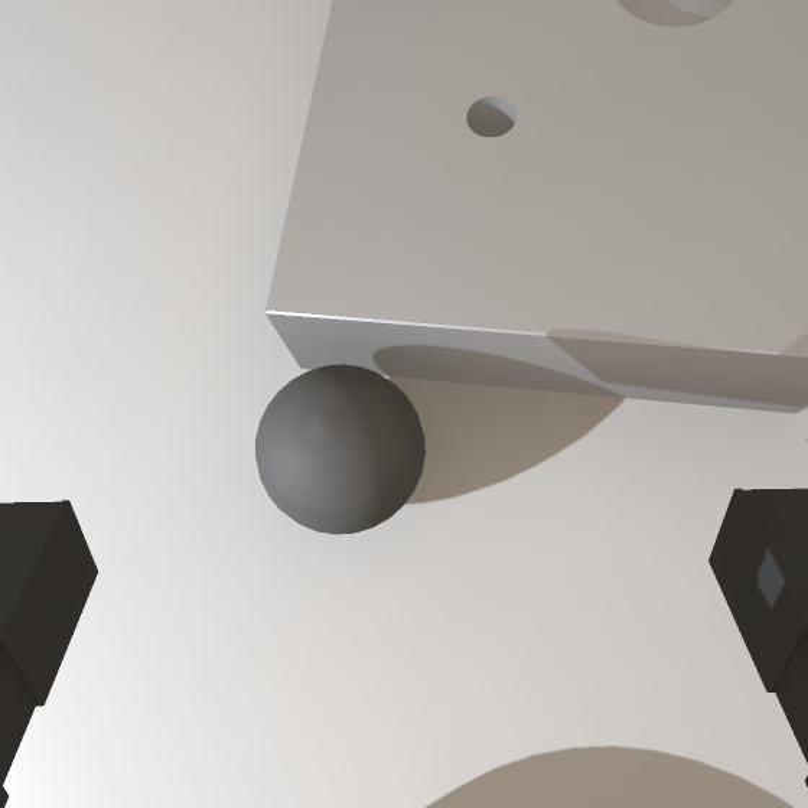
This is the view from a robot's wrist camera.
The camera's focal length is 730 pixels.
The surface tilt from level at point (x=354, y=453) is 25°.
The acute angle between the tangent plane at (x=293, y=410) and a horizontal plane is 25°.
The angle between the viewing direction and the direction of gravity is 20°.
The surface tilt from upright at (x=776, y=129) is 90°.
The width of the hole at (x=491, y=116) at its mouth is 0.5 inches.
